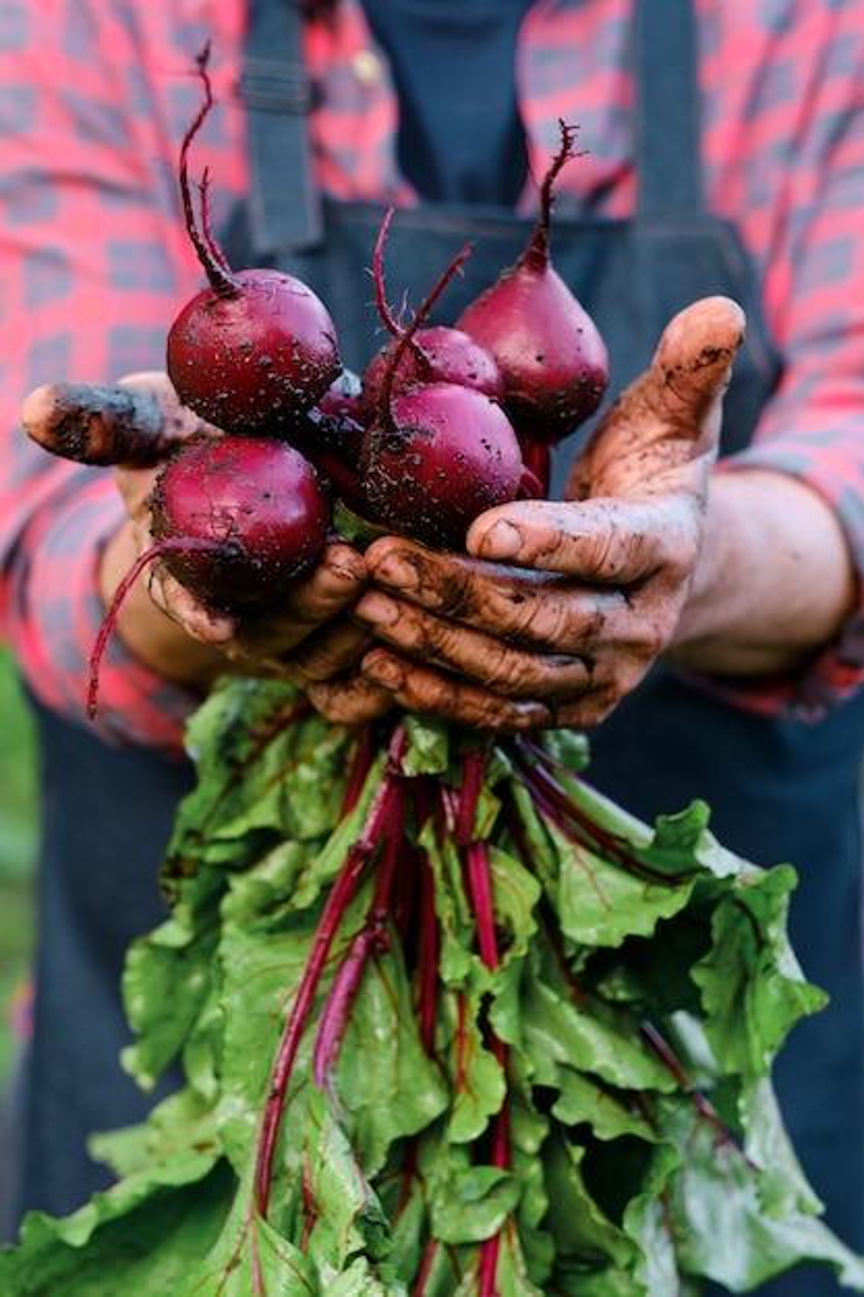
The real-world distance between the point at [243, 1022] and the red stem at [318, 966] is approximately 0.031 meters.
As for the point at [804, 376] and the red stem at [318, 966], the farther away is the point at [804, 376].
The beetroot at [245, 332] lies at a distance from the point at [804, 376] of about 0.345 meters.
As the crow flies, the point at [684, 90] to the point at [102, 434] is 0.360 meters.
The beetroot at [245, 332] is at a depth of 0.693 meters.
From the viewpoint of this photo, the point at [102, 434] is 0.737 meters away.
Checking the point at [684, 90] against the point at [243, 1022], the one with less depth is the point at [243, 1022].
